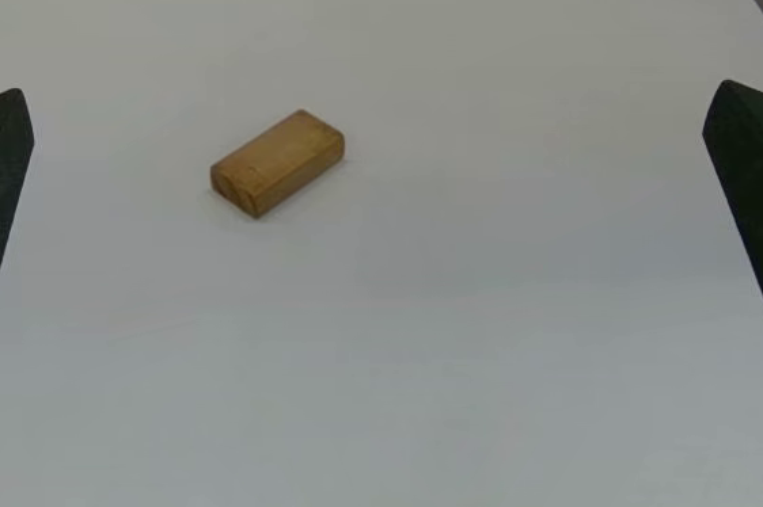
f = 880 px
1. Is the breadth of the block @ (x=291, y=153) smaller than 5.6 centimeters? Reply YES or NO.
YES
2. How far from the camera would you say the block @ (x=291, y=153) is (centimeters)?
38.9
